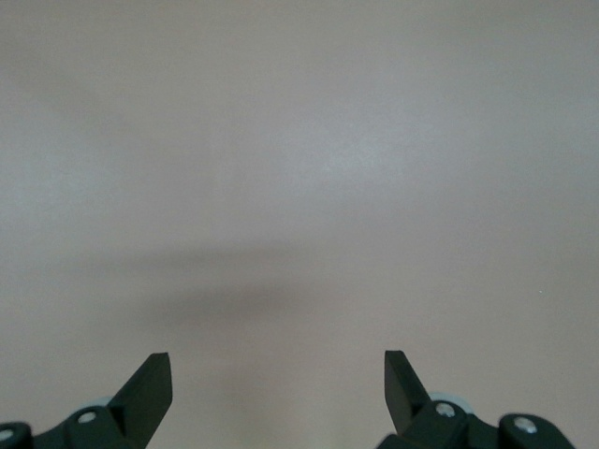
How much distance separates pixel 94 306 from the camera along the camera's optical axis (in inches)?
25.86

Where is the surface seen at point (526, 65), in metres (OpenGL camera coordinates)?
(0.384, 0.274, -0.613)

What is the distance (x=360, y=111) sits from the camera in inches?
24.54

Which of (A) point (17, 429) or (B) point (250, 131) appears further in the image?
(B) point (250, 131)

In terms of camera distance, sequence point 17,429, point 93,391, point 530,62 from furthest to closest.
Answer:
point 93,391
point 530,62
point 17,429

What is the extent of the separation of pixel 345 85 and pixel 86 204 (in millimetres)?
501

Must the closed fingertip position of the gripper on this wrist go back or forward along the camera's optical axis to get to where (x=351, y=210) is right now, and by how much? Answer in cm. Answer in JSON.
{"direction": "forward", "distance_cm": 47.6}

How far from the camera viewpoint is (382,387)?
0.670m

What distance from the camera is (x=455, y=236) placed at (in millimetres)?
643

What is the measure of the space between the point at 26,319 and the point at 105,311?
146 millimetres

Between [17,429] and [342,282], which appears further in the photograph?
[342,282]

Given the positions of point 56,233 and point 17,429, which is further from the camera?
point 56,233

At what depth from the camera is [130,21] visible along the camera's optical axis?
23.98 inches

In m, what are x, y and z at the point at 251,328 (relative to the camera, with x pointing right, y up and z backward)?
(-0.092, -0.188, -0.660)

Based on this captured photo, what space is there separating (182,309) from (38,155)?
36.9 centimetres

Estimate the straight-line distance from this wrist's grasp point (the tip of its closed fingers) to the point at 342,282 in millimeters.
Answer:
497

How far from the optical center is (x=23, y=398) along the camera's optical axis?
0.670 m

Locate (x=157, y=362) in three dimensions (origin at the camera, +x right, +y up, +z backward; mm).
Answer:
(-56, -53, -139)

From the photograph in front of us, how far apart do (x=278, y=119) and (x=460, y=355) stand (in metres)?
0.541

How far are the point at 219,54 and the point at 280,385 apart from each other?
23.65 inches

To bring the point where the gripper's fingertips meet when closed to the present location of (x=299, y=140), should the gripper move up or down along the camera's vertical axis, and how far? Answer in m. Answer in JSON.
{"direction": "up", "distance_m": 0.208}

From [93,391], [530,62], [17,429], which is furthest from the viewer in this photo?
[93,391]

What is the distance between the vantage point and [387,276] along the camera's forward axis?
0.650 m

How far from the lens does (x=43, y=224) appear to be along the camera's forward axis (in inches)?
25.30

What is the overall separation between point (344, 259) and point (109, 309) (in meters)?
0.437

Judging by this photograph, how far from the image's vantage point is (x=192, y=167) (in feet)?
2.079

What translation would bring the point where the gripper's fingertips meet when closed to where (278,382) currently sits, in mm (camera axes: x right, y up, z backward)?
(-32, -230, -506)
